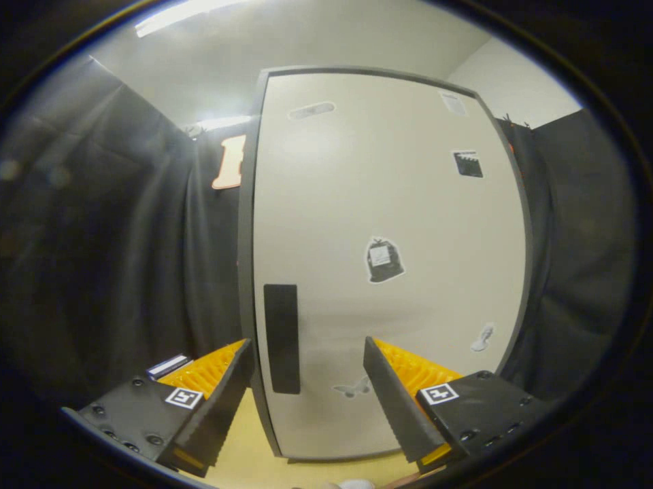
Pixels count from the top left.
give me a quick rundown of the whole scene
A fisheye view shows a pale door-like panel with a dark frame, a black vertical strip and a few stickers on it. Two black and yellow gripper fingers with square markers reach in from the bottom. Dark curtains hang on both sides, with a lit ceiling above.

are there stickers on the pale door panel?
Yes, several of them.

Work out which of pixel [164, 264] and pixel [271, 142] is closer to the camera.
pixel [271, 142]

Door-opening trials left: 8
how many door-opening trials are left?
There are 8 door-opening trials left.

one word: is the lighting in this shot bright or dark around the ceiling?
Bright

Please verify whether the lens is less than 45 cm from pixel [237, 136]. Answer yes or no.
no

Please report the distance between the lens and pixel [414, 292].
20 cm

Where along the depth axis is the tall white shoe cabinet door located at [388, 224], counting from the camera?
21 cm

